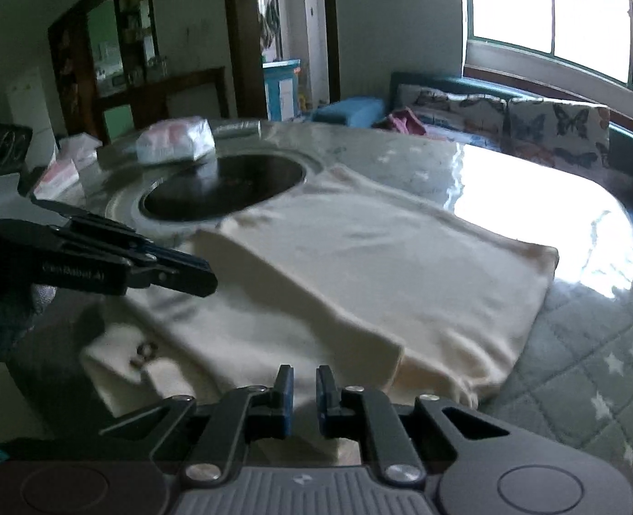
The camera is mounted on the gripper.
Give a pixel on a tissue pack, and its distance along the optical axis in meters.
[175, 146], 0.539 metres
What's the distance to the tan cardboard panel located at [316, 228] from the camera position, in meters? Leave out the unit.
not in this picture
What depth would a depth sensor at the camera report for pixel [509, 77], in meters? Leave out the unit.
1.796
What distance is pixel [455, 60] from the camera at, in meters? Leave out the unit.
1.712
